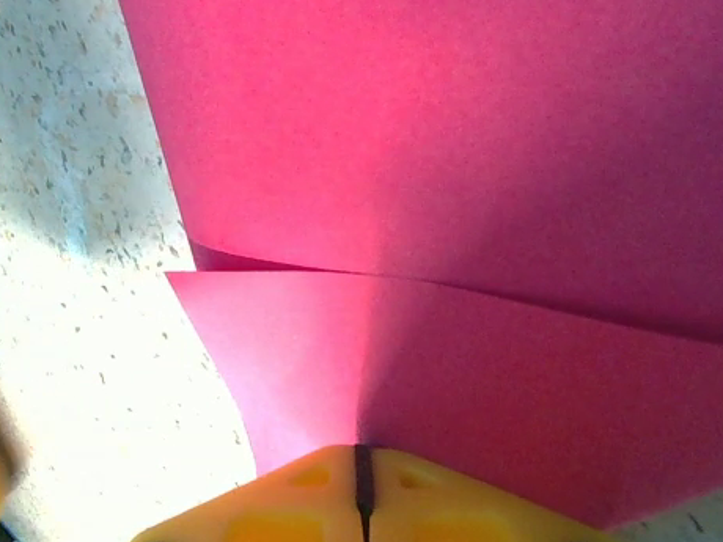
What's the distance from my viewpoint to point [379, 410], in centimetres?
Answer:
8.7
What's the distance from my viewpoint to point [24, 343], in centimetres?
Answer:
19.9
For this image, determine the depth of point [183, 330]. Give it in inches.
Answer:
4.7
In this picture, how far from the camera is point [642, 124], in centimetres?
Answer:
5.0
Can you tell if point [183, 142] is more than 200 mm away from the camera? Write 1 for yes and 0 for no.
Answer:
0
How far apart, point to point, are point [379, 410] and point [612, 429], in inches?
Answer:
1.3
